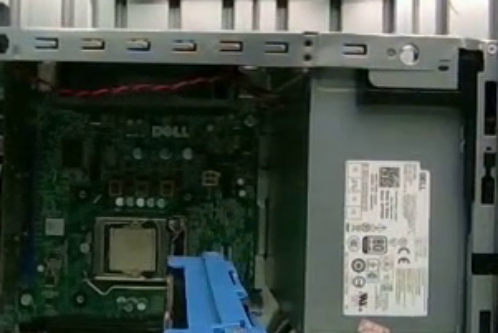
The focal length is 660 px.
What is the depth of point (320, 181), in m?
0.328
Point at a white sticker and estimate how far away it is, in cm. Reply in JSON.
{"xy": [386, 193], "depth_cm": 32.7}
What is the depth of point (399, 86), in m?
0.315
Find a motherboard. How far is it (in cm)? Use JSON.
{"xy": [60, 193], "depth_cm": 46.8}
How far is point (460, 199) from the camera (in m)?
0.325
